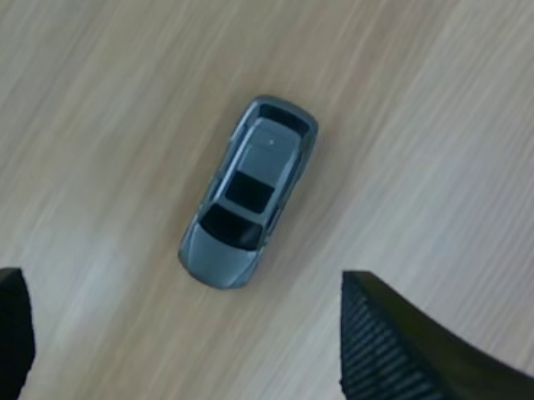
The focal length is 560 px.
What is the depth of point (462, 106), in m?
0.212
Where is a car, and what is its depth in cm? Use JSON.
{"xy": [272, 140], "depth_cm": 18.8}
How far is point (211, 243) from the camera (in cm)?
19.3
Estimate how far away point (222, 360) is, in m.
0.212
